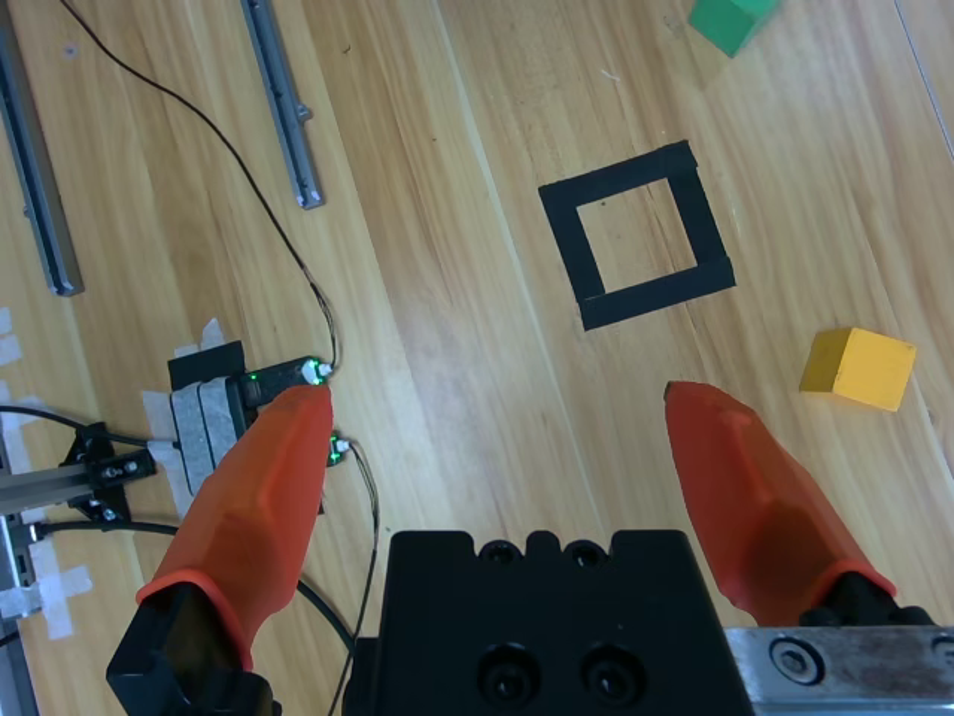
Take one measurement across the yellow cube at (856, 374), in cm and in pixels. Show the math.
Physical span ≈ 4.1 cm
Opposite edges: (851, 400), (866, 330)
Span in the image = sqrt((866 - 851)^2 + (400 - 330)^2) = 72 px
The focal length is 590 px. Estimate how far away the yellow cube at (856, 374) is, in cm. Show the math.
Depth = focal length * physical span / span in the image = 590 * 4.1 / 72 = 33.6 cm
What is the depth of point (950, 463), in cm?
36.4
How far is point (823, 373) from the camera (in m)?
0.348
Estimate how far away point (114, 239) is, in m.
0.417
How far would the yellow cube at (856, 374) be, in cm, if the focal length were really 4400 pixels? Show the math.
Depth = focal length * physical span / span in the image = 4400 * 4.1 / 72 = 250.6 cm
